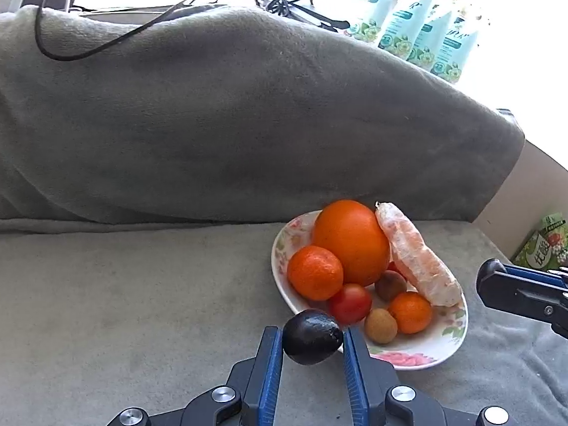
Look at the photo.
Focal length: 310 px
### To be placed on the peeled pomelo segment, does the floral plate at (426,349) have to go down or up in the frame?
A) down B) up
B

### is the peeled pomelo segment less than 0.063 meters across
A) No B) Yes
B

